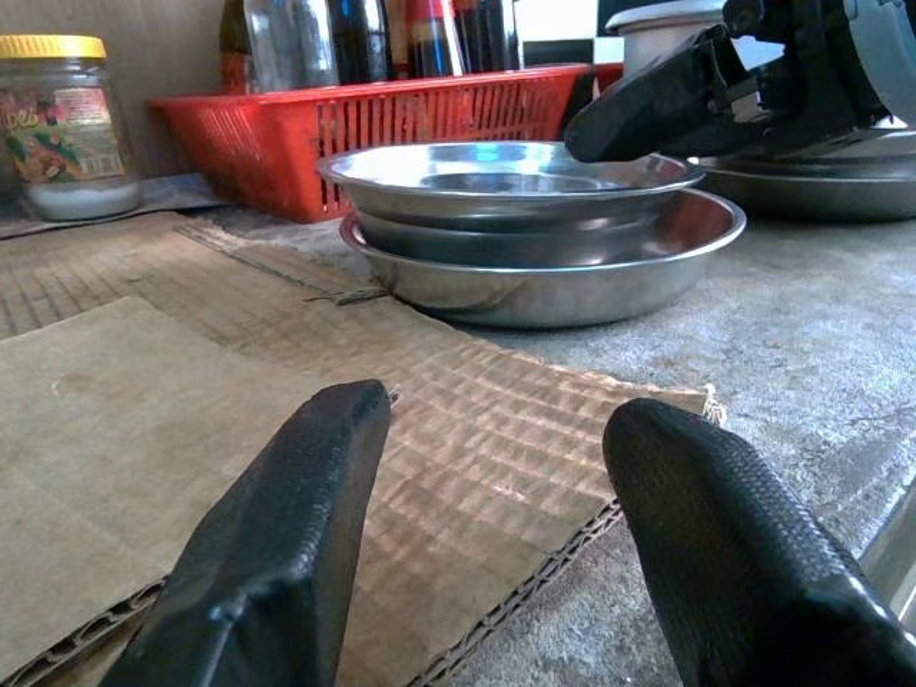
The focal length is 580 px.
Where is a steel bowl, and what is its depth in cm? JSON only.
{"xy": [465, 171], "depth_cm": 30.0}
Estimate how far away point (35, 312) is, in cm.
24.5
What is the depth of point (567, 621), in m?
0.099
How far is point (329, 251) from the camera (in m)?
0.321
